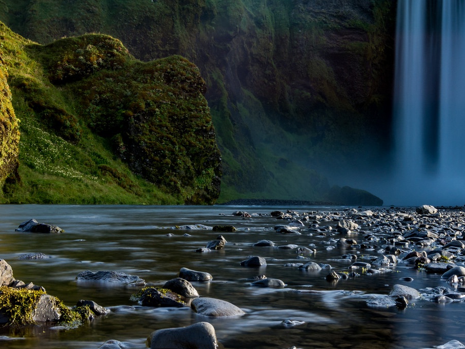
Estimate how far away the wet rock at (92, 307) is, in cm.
507.0
